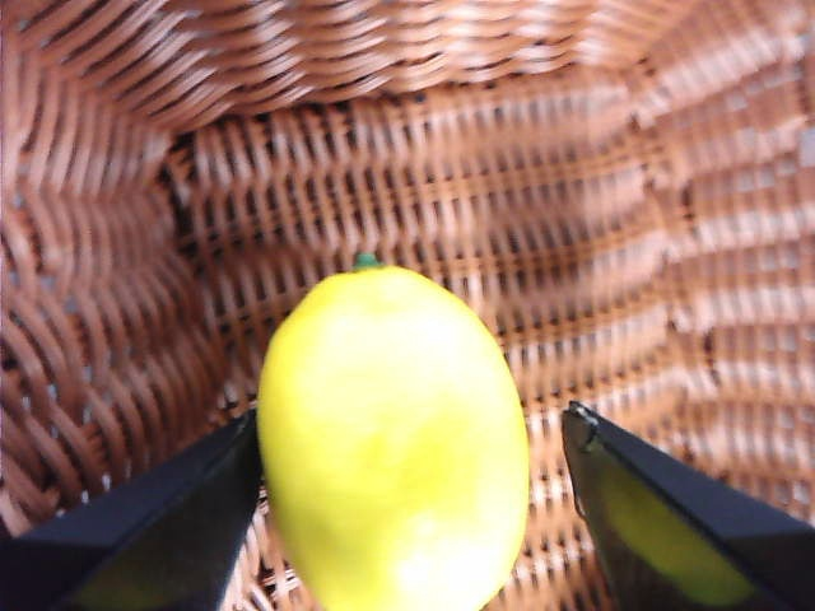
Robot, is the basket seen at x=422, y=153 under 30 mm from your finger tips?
no
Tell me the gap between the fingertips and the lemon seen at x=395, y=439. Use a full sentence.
From the end effector fingertips to the lemon seen at x=395, y=439 it is 2.7 cm.
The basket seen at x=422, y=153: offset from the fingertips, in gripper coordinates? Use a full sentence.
The fingertips will meet the basket seen at x=422, y=153 after a gripper-frame move of 0.1 cm right, 5.5 cm up and 5.3 cm forward.
